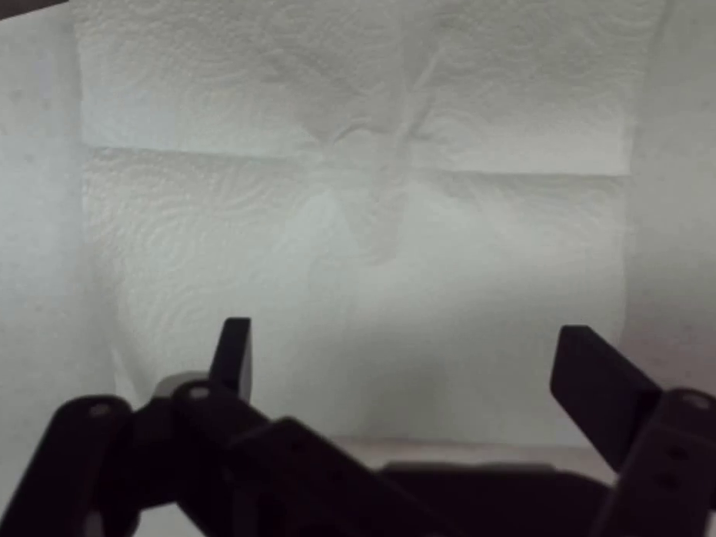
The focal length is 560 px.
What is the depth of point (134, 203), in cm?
24.6
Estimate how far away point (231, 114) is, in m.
0.232
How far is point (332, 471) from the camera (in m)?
0.086
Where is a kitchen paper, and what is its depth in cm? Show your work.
Position in the image: (484, 83)
Endpoints: (82, 87), (637, 87)
Apparent size = 637 - 82 = 555 px
Actual size ≈ 22.3 cm
Distance from the camera = focal length × actual size / apparent size = 560 × 22.3 / 555 = 22.5 cm
